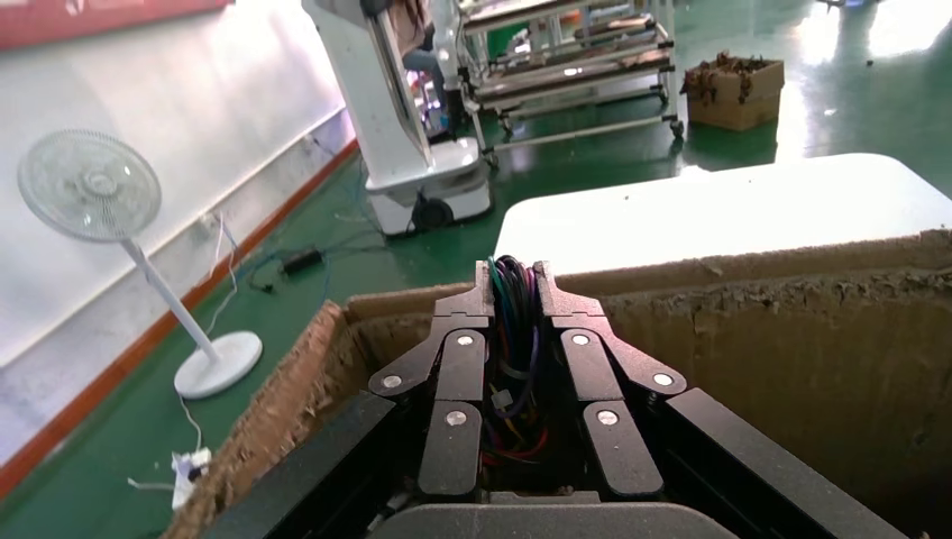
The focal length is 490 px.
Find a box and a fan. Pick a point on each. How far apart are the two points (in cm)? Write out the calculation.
Box: pixel (732, 98), depth ≈ 254.2 cm
Fan: pixel (90, 191), depth ≈ 148.5 cm
Offset in the image plane ≈ 260.1 cm
Depth offset = 254.2 - 148.5 = 105.7 cm
Distance = √(offset in the image plane² + depth offset²) = √(260.1² + 105.7²) = 280.8 cm
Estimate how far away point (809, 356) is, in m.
0.17
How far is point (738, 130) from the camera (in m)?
2.62
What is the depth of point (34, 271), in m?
1.90
